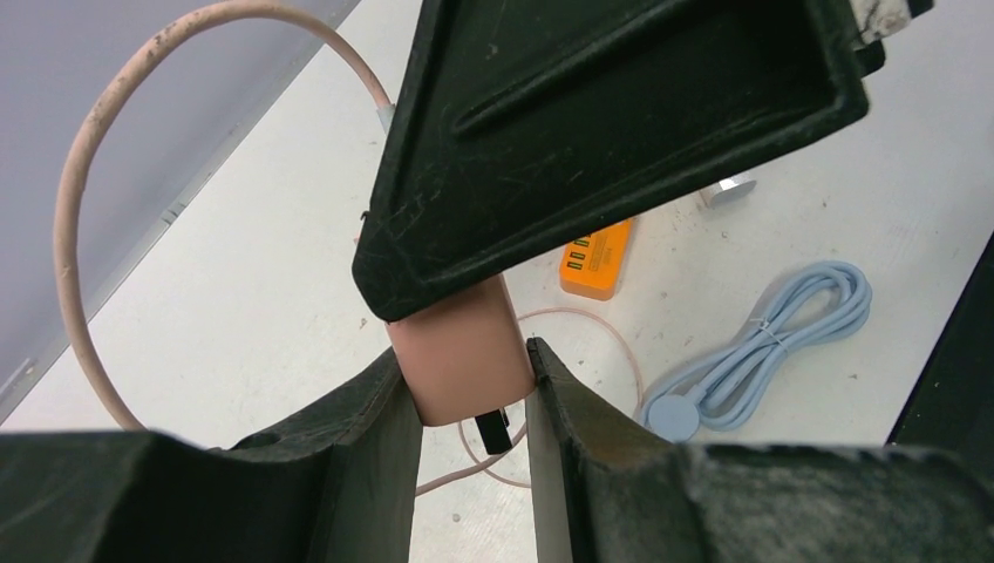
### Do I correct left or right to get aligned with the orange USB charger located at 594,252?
Right

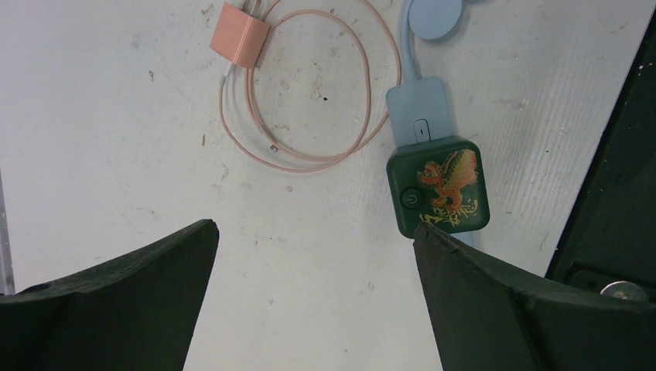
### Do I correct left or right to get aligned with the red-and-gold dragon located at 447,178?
Right

